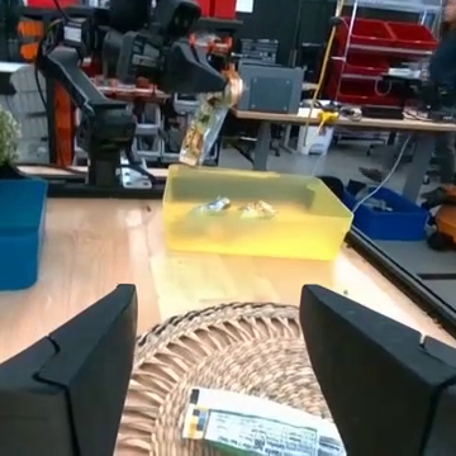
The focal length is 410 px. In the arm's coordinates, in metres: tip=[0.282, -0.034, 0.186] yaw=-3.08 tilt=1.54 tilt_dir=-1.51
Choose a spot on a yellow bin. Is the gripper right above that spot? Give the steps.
Yellow bin: at (238, 213)
Where the gripper would land: below the picture
Offset right in the picture ≈ 0.069 m
Offset up in the picture ≈ 0.399 m
Picture right, in the arm's axes = (cos(yaw), sin(yaw)) = (cos(-3.08), sin(-3.08)) = (-0.998, -0.062)
Picture up, in the arm's axes = (-sin(yaw), cos(yaw)) = (0.062, -0.998)
Move = offset right × picture right + offset up × picture up = 0.069 × (-0.998, -0.062) + 0.399 × (0.062, -0.998) = (-0.044, -0.402) m
New position = tip + move = (0.282, -0.034) + (-0.044, -0.402) = (0.238, -0.436) m
Length of the move = √((-0.044)² + (-0.402)²) = 0.404 m
Lined up (within 0.02 m)? 0.404 ≥ 0.02, so no
